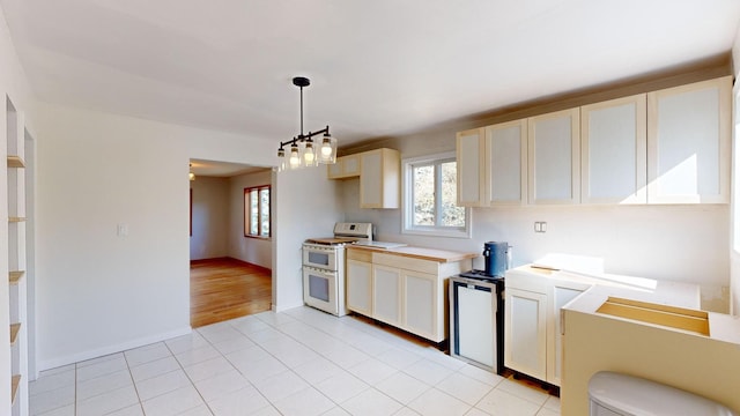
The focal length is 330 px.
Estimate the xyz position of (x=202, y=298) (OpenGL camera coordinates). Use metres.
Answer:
(-2.55, -1.39, -5.05)

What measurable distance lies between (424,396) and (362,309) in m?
1.65

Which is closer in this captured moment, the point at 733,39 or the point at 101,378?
the point at 733,39

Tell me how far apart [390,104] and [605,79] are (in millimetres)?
1605

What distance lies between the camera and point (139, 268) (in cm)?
333

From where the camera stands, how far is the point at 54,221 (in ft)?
9.53

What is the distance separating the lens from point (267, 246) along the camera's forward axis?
726 cm

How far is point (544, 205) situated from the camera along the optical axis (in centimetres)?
270

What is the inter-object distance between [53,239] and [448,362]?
12.0 feet

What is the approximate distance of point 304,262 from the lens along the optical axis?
15.2ft

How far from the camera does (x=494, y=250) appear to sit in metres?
3.00

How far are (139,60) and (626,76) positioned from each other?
10.6 feet

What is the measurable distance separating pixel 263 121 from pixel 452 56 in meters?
2.16

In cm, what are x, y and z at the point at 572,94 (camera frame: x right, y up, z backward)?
(163, 92, -266)

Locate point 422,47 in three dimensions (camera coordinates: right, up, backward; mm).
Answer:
(303, 922, -1903)

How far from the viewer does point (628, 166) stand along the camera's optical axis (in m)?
2.28

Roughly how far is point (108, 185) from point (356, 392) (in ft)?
9.74

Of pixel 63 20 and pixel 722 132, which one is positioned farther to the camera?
pixel 722 132

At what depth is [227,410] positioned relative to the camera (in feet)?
7.41

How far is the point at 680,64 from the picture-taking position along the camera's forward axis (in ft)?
6.95

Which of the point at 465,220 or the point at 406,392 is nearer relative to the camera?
the point at 406,392

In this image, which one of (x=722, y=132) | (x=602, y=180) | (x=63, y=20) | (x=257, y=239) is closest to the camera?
(x=63, y=20)

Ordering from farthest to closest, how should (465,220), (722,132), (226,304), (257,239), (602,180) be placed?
(257,239) > (226,304) > (465,220) > (602,180) > (722,132)
